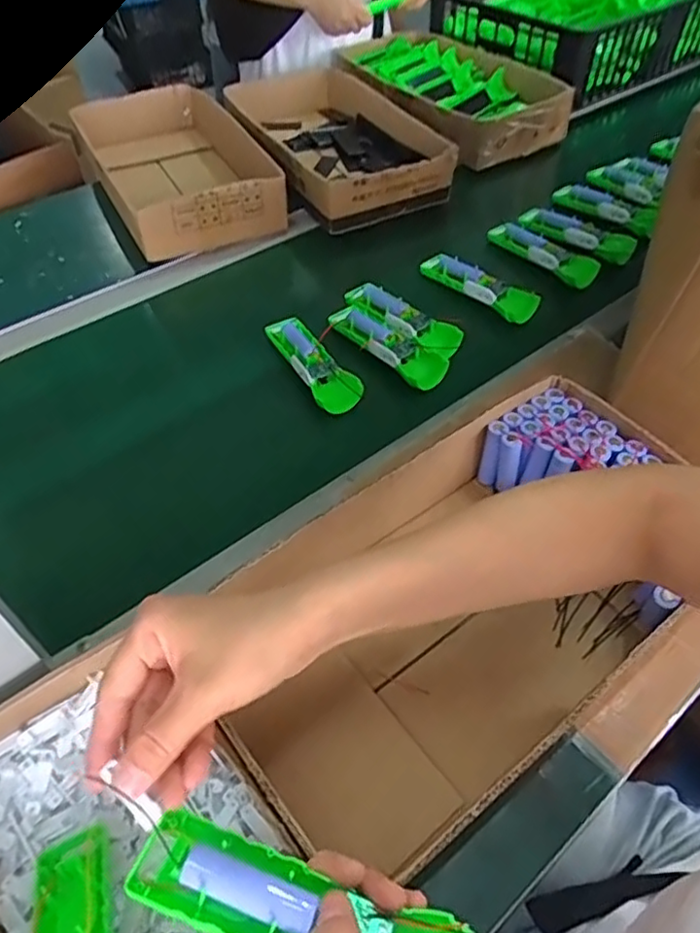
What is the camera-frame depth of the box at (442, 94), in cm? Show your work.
Edge pixels: (338, 53), (565, 137)
True size parallel to the image plane ~ 38.7 cm
Apparent size = sqrt((565 - 338)**2 + (137 - 53)**2) = 242 px
Focal length ~ 640 px
Distance = focal length * true size / apparent size = 640 * 38.7 / 242 = 102.3 cm
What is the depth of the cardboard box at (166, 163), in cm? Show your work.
Edge pixels: (108, 198), (271, 158)
True size parallel to the image plane ~ 24.7 cm
Apparent size = sqrt((271 - 108)**2 + (198 - 158)**2) = 168 px
Distance = focal length * true size / apparent size = 640 * 24.7 / 168 = 94.1 cm
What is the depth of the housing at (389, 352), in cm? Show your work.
Edge pixels: (329, 316), (442, 380)
True size parallel to the image plane ~ 14.7 cm
Apparent size = sqrt((442 - 329)**2 + (380 - 316)**2) = 130 px
Distance = focal length * true size / apparent size = 640 * 14.7 / 130 = 72.4 cm
